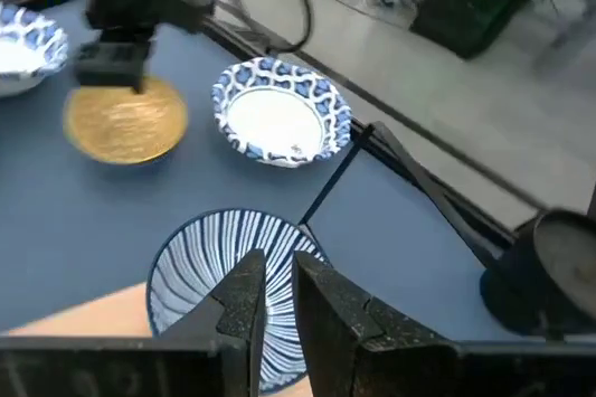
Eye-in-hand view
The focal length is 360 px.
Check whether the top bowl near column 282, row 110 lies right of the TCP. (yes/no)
yes
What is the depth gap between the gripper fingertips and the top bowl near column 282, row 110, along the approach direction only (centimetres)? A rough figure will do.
roughly 42 cm
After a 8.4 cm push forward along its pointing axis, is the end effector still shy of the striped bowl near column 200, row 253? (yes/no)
yes
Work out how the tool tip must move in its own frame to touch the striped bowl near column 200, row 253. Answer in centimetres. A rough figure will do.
left by 4 cm, down by 7 cm, forward by 13 cm
